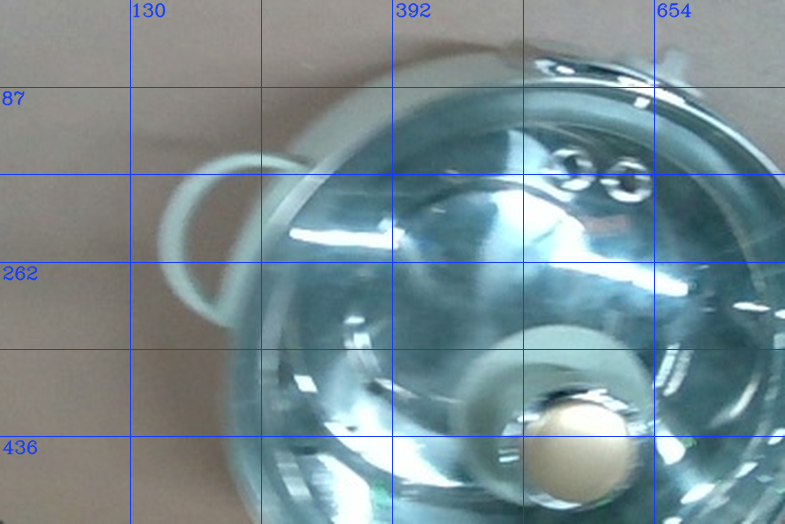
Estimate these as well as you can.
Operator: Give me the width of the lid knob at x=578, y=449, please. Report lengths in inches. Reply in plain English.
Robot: To grasp the lid knob at x=578, y=449, the gripper must open about 1.5 inches.
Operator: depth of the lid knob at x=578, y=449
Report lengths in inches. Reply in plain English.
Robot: The estimated depth of the lid knob at x=578, y=449 from the camera is 11.0 inches.
